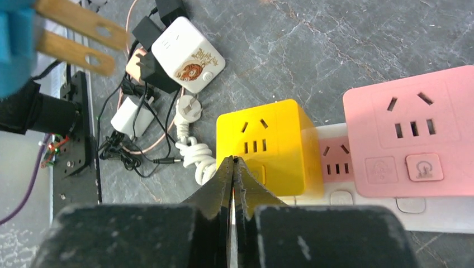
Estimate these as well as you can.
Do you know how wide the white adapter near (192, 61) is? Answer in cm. 7.5
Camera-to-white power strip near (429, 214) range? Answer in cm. 14.9
